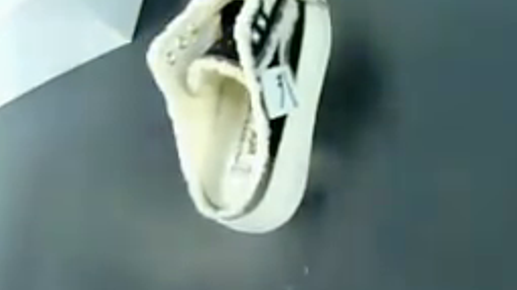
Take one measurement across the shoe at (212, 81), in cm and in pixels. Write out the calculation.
True span ≈ 12.5 cm
Edge pixels: (151, 71), (317, 100)
Span in pixels = √((317 - 151)² + (100 - 71)²) = 169 px
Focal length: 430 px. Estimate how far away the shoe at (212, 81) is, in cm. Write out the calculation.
Distance from the camera = focal length × true span / span in pixels = 430 × 12.5 / 169 = 31.8 cm
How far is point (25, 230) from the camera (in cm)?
50.7
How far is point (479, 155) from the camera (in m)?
0.256
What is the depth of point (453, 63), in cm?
28.5
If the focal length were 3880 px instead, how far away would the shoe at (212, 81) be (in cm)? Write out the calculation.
Distance from the camera = focal length × true span / span in pixels = 3880 × 12.5 / 169 = 287.0 cm
